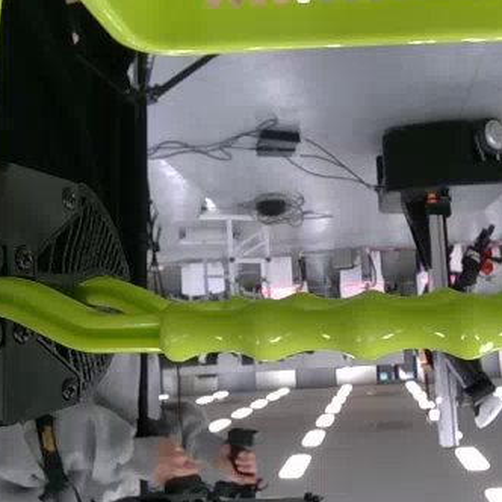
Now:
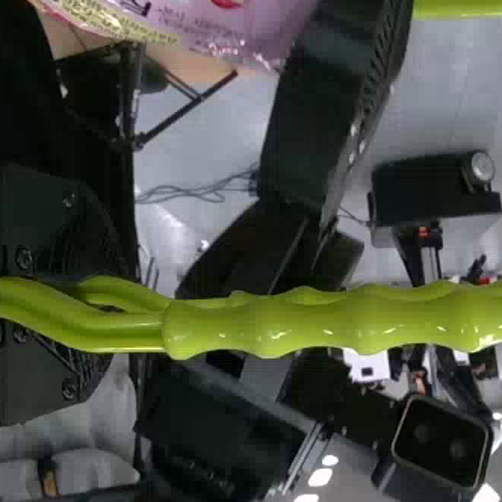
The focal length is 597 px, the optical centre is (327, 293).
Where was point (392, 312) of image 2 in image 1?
moved
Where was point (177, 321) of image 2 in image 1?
moved
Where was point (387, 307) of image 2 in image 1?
moved
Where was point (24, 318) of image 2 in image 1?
on the gripper
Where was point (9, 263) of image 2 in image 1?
on the gripper
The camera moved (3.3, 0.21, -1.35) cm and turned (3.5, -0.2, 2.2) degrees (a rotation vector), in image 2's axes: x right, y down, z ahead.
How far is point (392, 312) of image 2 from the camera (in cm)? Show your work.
Same point in image 1: it moved, so can't triangulate
Depth ≈ 13.5 cm
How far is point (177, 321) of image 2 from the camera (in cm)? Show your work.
Same point in image 1: it moved, so can't triangulate
Depth ≈ 13.8 cm
